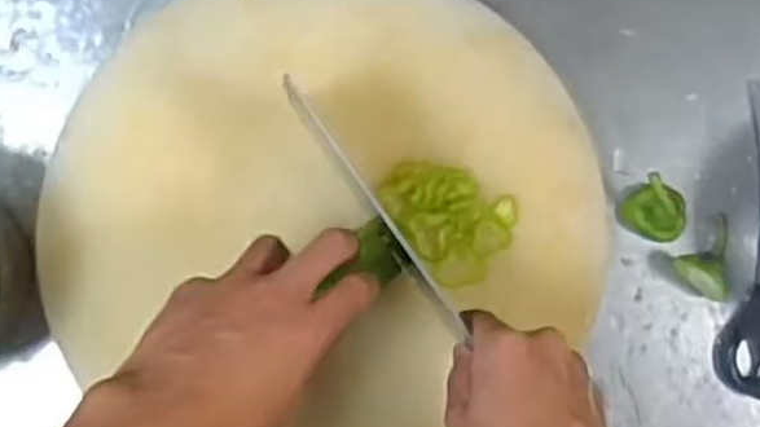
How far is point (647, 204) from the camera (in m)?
0.637
